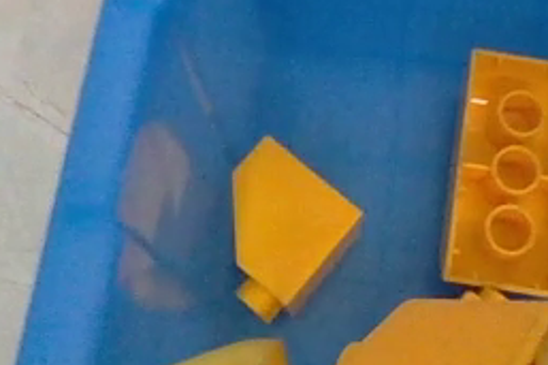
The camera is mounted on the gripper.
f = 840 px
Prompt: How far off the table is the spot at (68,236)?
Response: 10.9 centimetres

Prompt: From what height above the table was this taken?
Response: 23.9 centimetres

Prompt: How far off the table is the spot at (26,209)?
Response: 0.0 centimetres

